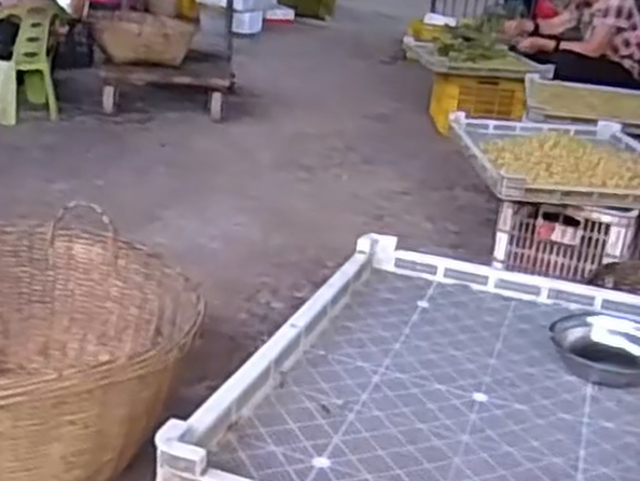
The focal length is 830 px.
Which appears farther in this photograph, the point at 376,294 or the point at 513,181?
the point at 513,181

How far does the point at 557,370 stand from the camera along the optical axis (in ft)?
3.897

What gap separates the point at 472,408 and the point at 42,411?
0.559 meters

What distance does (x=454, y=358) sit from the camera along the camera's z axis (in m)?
1.219

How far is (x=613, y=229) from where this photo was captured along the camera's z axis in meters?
1.947

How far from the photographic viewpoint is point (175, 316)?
1408mm

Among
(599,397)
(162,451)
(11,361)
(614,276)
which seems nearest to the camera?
(162,451)

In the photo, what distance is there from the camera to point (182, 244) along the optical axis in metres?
2.278

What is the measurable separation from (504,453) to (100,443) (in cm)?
54.5

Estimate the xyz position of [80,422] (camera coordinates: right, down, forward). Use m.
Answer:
(-0.318, 0.241, 1.107)

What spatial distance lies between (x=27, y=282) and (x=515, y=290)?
0.872 meters

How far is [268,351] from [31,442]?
0.332 m

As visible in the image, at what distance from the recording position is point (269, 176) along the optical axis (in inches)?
113.81

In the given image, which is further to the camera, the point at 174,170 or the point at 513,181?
the point at 174,170

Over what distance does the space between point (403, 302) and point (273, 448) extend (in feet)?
1.582

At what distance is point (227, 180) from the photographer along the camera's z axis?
2830mm

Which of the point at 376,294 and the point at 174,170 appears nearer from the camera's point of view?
the point at 376,294

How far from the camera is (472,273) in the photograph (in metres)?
1.448

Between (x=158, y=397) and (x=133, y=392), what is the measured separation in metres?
0.062

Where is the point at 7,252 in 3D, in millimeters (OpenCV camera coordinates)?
(-565, 23, 1528)

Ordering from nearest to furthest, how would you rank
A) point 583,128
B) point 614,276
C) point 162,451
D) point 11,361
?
point 162,451 < point 11,361 < point 614,276 < point 583,128

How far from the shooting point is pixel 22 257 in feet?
5.016

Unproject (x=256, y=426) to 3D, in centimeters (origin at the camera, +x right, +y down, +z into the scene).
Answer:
(-7.5, 22.1, 98.4)
